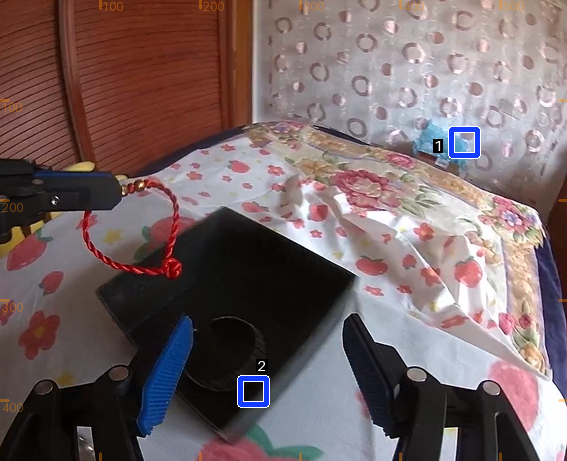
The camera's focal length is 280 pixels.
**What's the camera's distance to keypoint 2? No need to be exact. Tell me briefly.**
Around 16 centimetres.

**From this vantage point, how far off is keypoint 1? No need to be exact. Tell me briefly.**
Roughly 147 centimetres from the viewpoint.

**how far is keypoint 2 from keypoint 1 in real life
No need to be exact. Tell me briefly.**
Roughly 192 centimetres in a straight line.

